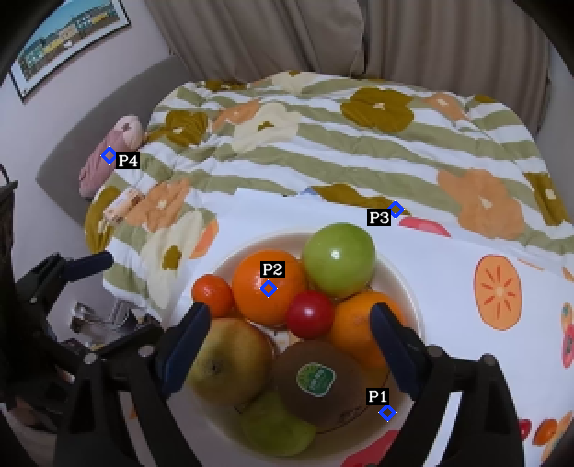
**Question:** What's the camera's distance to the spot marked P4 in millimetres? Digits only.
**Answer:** 604

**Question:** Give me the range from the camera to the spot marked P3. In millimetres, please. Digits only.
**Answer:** 429

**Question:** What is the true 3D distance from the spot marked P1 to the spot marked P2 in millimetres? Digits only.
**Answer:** 129

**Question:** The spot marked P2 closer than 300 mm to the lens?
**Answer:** yes

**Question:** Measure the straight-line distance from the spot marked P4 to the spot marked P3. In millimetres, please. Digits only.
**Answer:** 994

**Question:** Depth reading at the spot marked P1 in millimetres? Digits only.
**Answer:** 110

